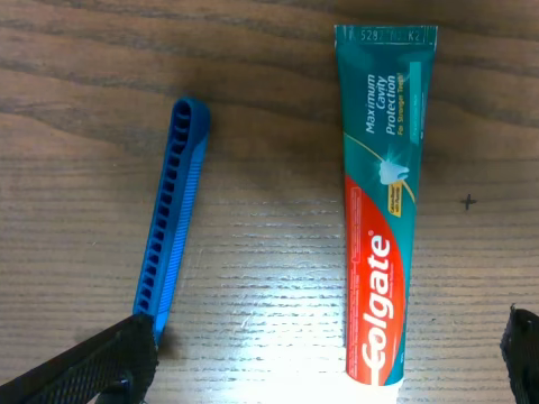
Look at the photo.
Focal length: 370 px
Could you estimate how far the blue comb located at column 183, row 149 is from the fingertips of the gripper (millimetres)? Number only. 75
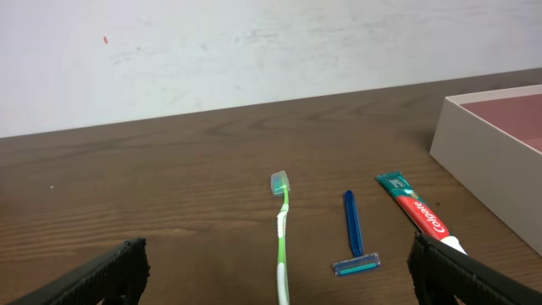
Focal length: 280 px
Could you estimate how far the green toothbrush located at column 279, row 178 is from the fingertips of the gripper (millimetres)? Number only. 279
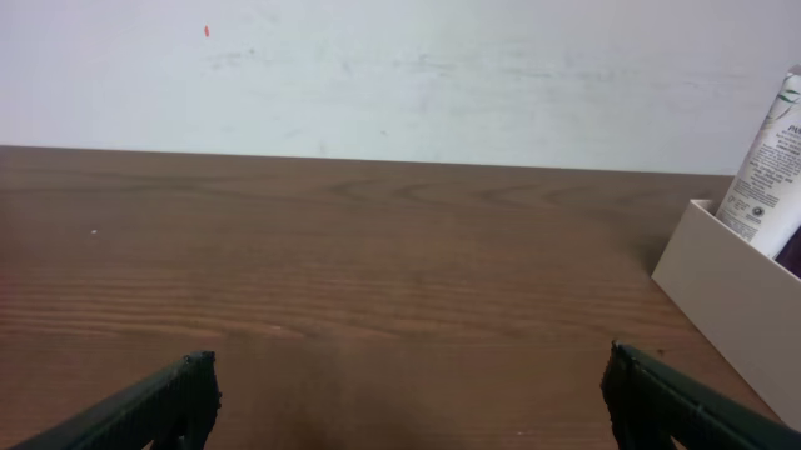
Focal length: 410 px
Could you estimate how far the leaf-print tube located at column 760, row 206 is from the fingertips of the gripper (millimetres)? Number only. 355
